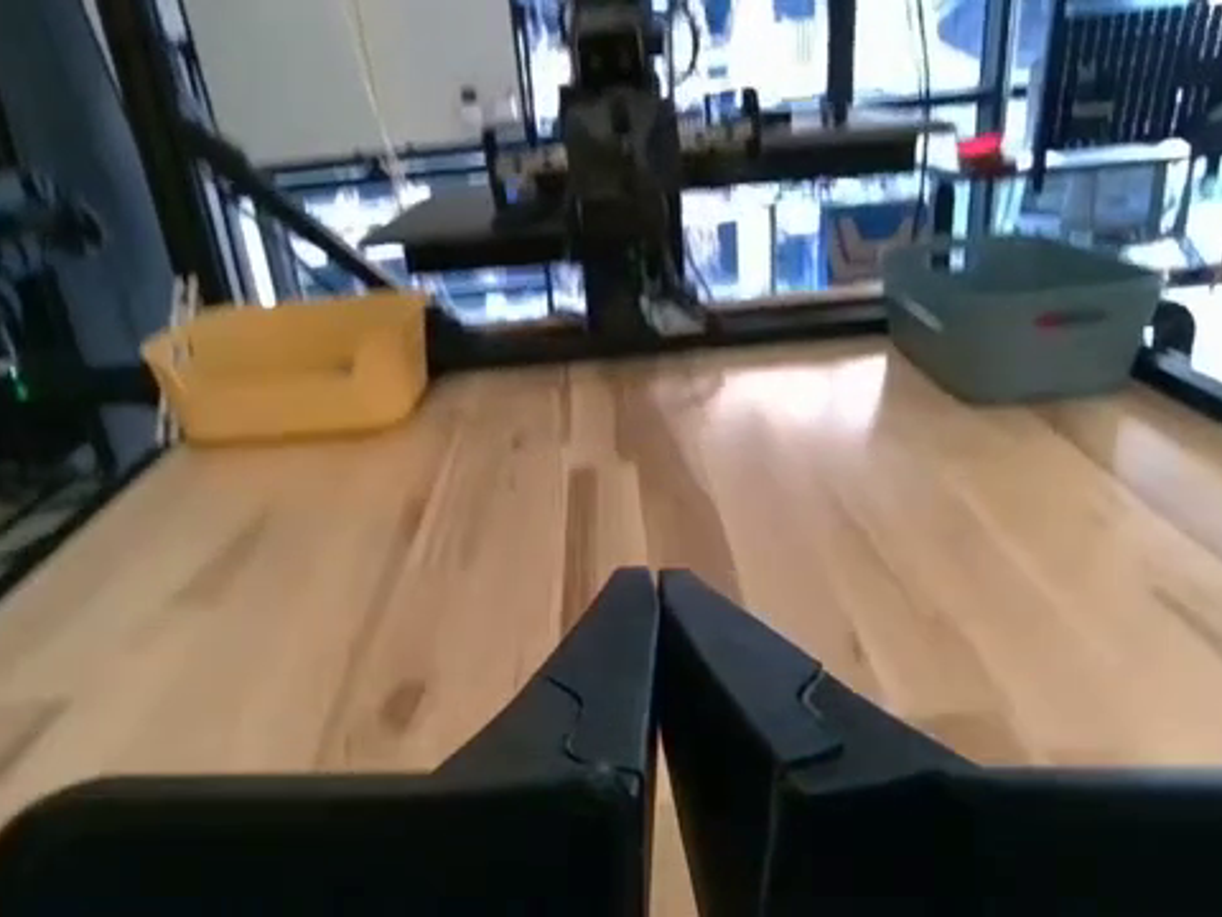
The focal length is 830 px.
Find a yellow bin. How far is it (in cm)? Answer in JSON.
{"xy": [248, 398], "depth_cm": 61.6}
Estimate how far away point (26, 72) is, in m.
2.257
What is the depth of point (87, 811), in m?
0.036
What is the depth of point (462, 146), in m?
3.121
